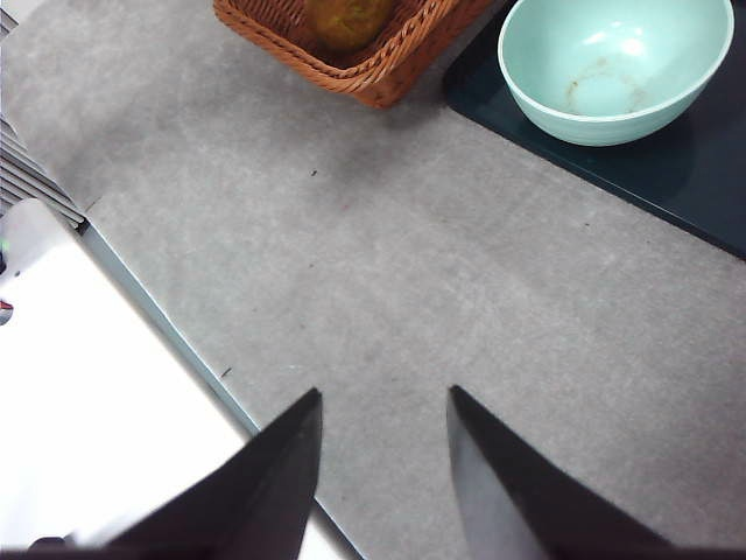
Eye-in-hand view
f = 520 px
The remaining forward travel before the fingers are even with the bowl near (599,72) is 267 mm.
The remaining forward travel before the fingers are even with the black tray near (682,174) is 202 mm.
To bring the tool in line with the bowl near (599,72), nudge it right.
To bring the tool in line with the black tray near (682,174), nudge it right.
For the fingers to point right at the bowl near (599,72), the wrist-cam view says move up.
In the wrist view, the vertical jog that puts the tool tip in line with the black tray near (682,174) is 18 mm up.
